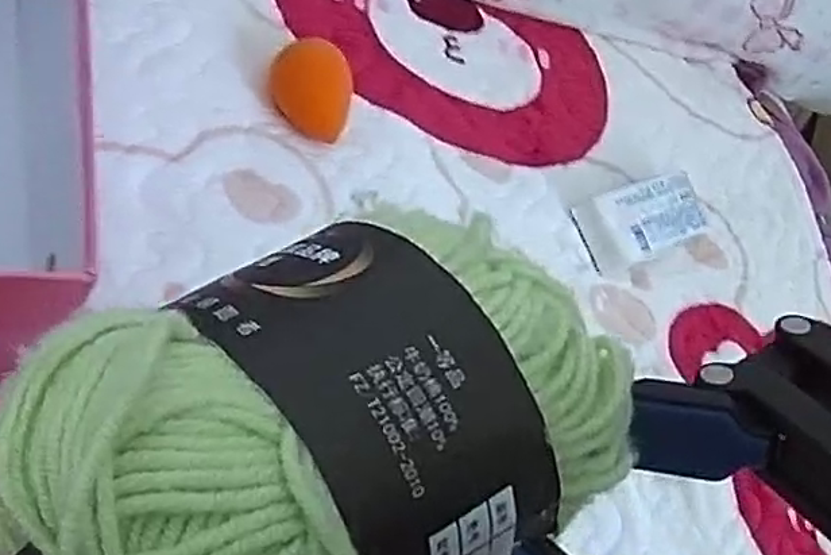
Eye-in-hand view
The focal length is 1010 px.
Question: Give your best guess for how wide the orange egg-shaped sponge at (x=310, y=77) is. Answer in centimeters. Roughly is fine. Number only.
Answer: 4

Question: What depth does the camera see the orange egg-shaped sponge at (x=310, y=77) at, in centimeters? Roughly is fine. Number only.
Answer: 47

